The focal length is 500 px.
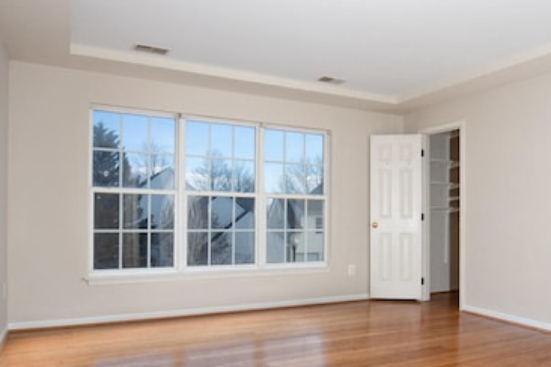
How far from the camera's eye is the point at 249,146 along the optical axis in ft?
20.0

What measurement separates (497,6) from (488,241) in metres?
2.81

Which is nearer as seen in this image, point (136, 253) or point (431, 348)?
point (431, 348)

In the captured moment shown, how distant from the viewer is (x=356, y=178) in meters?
6.62

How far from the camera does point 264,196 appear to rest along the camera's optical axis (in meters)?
6.13

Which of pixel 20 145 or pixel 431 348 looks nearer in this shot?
pixel 431 348

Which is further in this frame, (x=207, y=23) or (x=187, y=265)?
(x=187, y=265)

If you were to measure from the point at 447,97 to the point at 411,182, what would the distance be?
48.7 inches

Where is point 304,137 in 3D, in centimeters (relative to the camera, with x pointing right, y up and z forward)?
(39, 59, 643)

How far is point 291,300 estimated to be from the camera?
6095mm

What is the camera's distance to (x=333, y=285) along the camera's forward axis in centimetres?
641

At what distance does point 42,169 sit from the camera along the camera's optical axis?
508 centimetres

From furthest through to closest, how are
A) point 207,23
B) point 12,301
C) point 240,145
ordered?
1. point 240,145
2. point 12,301
3. point 207,23

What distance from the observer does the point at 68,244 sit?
5144 millimetres

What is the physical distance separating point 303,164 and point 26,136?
3.04m

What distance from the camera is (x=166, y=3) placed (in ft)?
12.1

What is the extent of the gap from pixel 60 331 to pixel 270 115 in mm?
3125

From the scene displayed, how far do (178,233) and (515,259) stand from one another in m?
3.58

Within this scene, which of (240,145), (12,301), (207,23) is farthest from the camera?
(240,145)

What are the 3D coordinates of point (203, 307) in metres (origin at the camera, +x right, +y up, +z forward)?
(-0.76, -1.35, 5.65)

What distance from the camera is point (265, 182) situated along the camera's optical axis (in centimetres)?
616

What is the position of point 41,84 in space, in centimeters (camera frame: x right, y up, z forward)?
(-222, 95, 508)

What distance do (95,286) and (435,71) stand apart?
406 cm
